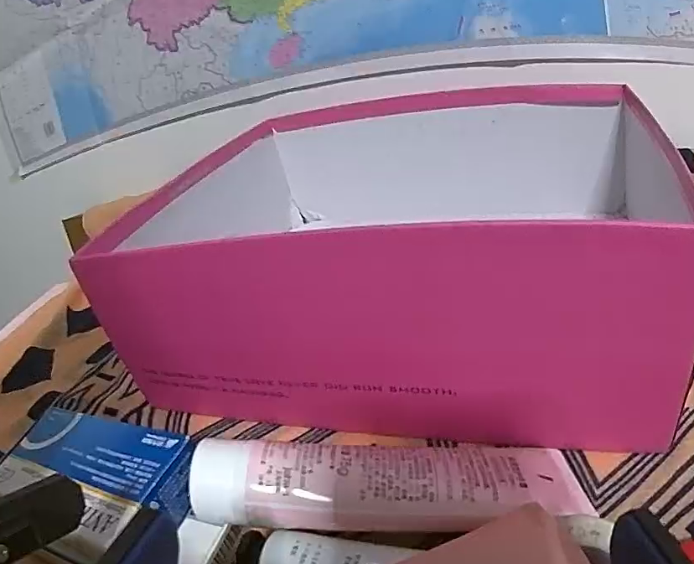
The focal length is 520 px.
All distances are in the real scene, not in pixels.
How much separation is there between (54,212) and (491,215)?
0.616 m

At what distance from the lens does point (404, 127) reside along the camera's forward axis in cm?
39.0

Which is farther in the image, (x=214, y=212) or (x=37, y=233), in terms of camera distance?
(x=37, y=233)

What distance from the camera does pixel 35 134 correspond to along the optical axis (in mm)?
618

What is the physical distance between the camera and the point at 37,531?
0.112 meters

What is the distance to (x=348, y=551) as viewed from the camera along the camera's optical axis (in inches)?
6.18

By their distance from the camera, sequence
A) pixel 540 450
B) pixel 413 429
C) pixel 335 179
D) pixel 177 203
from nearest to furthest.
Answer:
pixel 540 450
pixel 413 429
pixel 177 203
pixel 335 179

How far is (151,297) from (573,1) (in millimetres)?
356

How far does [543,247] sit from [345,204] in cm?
30.4

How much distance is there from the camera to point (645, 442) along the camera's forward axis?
178 millimetres

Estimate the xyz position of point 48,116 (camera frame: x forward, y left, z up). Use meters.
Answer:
(0.594, 0.405, 0.239)

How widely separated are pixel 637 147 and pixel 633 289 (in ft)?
0.597

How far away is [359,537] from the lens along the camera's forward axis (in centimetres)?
16.7

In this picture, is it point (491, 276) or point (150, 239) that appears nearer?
point (491, 276)

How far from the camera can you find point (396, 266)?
0.176 m

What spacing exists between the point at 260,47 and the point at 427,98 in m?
0.179

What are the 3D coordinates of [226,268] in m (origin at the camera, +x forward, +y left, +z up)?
(0.204, 0.048, 0.006)

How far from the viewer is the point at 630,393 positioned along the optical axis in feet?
0.553

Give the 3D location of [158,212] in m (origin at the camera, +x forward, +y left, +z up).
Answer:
(0.314, 0.120, 0.047)

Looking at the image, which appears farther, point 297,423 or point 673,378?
point 297,423

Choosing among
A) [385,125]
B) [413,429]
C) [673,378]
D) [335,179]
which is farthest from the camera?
[335,179]

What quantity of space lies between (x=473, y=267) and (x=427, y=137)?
9.71 inches

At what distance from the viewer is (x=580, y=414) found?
7.16 inches
